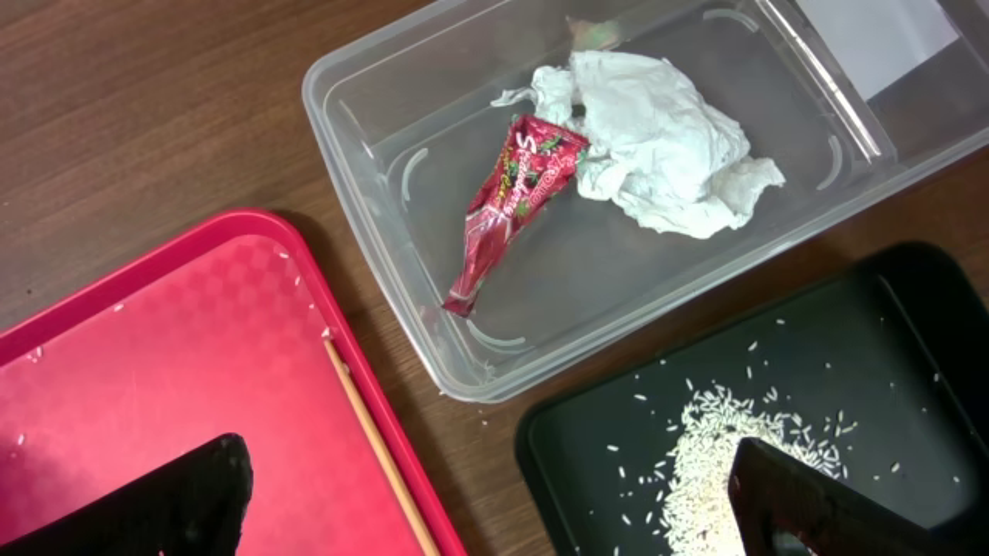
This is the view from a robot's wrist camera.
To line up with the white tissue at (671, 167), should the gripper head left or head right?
Right

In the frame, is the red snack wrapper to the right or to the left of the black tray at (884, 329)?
Left

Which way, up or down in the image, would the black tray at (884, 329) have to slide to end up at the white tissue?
Up

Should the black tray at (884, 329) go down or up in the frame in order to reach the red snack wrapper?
Up

